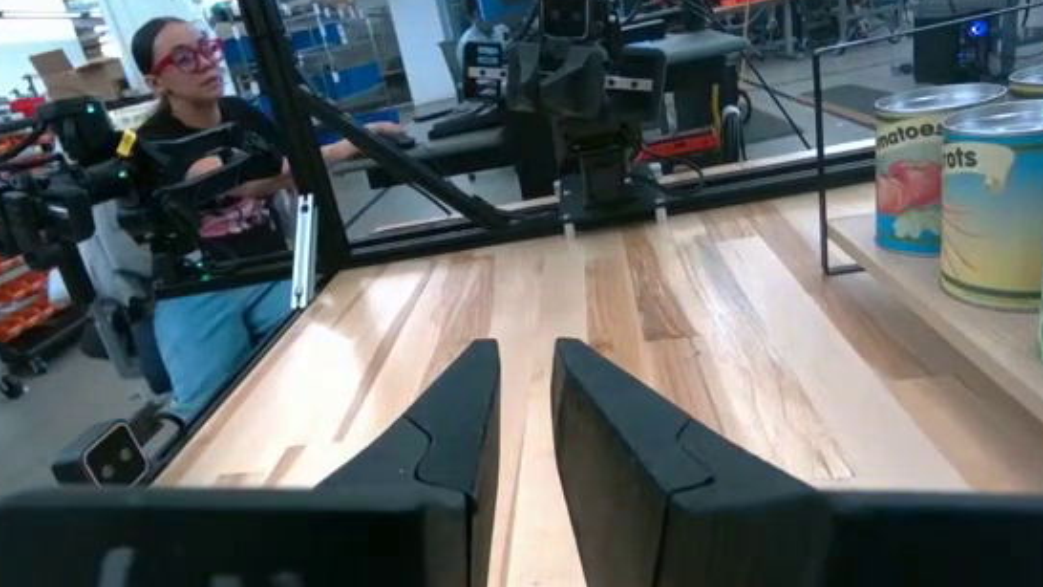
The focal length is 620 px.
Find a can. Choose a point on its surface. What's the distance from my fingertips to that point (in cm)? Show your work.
Where the fingertips would meet: at (533, 368), depth ≈ 10.9 cm
Can: at (1009, 136), depth ≈ 30.5 cm
Forward = object depth − fingertip depth = 30.5 − 10.9 = 19.6 cm
Right of the fingertips ≈ 25.5 cm
Down from the fingertips ≈ -8.1 cm
Distance = √(forward² + right² + down²) = √(19.6² + 25.5² + (-8.1)²) = 33.2 cm
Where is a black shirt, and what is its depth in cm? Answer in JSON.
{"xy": [241, 230], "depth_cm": 92.1}
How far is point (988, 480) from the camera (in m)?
0.284
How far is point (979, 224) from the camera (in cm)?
32.8
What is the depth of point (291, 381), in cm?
54.0
